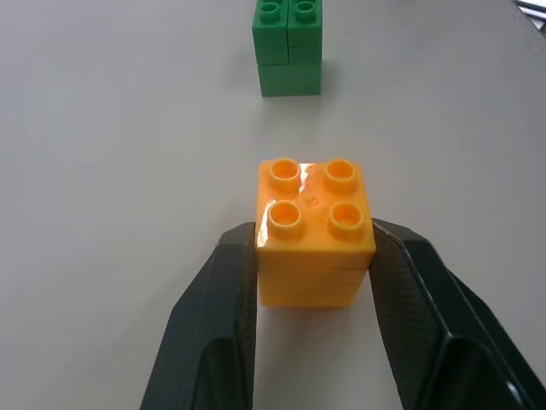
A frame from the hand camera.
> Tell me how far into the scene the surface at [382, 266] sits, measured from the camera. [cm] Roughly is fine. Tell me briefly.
The surface at [382, 266] appears at a camera distance of 8 cm.
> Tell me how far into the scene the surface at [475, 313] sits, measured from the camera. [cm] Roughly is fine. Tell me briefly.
The surface at [475, 313] appears at a camera distance of 6 cm.
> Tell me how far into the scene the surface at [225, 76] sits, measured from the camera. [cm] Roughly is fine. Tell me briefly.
The surface at [225, 76] appears at a camera distance of 19 cm.
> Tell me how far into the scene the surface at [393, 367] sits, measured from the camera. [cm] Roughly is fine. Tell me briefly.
The surface at [393, 367] appears at a camera distance of 8 cm.
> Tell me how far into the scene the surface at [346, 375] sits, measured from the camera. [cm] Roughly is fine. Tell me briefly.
The surface at [346, 375] appears at a camera distance of 10 cm.
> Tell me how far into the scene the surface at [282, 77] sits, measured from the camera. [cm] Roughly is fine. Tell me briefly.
The surface at [282, 77] appears at a camera distance of 17 cm.
